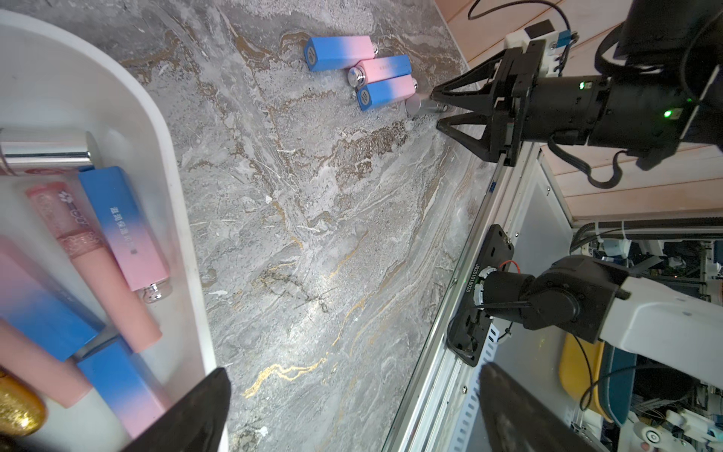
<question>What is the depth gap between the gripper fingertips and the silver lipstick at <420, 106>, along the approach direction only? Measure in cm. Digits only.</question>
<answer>27.4</answer>
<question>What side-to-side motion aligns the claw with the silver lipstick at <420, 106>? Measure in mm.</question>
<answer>right by 80</answer>
